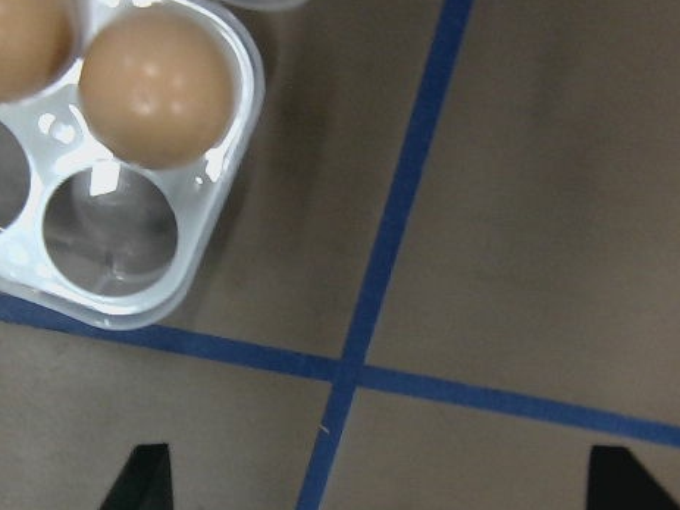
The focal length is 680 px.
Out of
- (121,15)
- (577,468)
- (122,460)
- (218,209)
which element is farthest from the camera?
(577,468)

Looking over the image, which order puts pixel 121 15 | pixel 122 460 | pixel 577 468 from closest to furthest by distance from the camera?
pixel 121 15 < pixel 122 460 < pixel 577 468

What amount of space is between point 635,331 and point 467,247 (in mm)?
83

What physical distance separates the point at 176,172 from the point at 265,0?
65 millimetres

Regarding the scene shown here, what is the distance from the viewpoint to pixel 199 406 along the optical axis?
264 millimetres

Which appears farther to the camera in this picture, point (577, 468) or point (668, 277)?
point (577, 468)

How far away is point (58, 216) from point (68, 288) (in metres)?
0.02

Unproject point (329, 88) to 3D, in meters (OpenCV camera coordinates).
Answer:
(-0.004, -0.057, 0.234)

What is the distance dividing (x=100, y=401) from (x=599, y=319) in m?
0.20

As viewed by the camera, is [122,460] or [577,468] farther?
[577,468]

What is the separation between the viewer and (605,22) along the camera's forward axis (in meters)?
0.24

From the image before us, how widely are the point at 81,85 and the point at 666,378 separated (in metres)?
0.26

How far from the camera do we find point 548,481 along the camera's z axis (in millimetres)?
301

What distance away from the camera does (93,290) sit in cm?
22.1

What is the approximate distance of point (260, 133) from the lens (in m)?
0.23

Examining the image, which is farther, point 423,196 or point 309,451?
point 309,451

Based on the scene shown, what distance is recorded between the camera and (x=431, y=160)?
248 millimetres

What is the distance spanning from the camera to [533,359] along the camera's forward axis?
0.28 m

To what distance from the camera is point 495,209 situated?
258 millimetres

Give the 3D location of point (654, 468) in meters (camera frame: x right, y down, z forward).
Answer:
(0.139, 0.094, 0.309)

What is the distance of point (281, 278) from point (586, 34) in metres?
0.14

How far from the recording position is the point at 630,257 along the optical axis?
0.897ft

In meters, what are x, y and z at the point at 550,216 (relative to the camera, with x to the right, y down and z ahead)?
(0.080, -0.015, 0.262)
